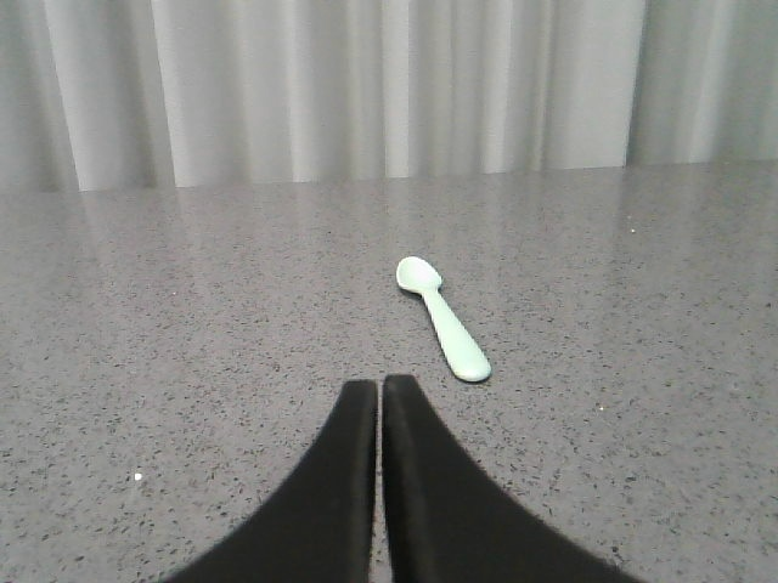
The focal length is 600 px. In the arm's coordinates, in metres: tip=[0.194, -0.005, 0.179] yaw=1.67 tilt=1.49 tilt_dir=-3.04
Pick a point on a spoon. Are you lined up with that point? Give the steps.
Spoon: pixel (441, 318)
Going straight down, the gripper lands: below the picture
Offset right in the picture: about 0.046 m
Offset up in the picture: about 0.238 m
Picture right, in the arm's axes = (cos(yaw), sin(yaw)) = (cos(1.67), sin(1.67)) = (-0.099, 0.995)
Picture up, in the arm's axes = (-sin(yaw), cos(yaw)) = (-0.995, -0.099)
Move = offset right * picture right + offset up * picture up = 0.046 * (-0.099, 0.995) + 0.238 * (-0.995, -0.099) = (-0.241, 0.022) m
New position = tip + move = (0.194, -0.005) + (-0.241, 0.022) = (-0.047, 0.017) m
Distance to move = sqrt((-0.241)^2 + 0.022^2) = 0.242 m
Lined up (within 0.02 m)? 0.242 >= 0.02, so no
